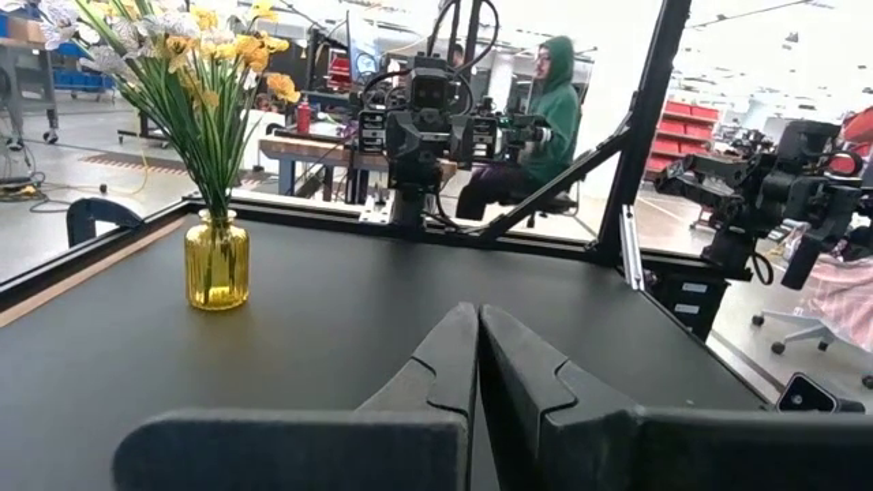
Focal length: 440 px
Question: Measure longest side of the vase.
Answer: 97 mm.

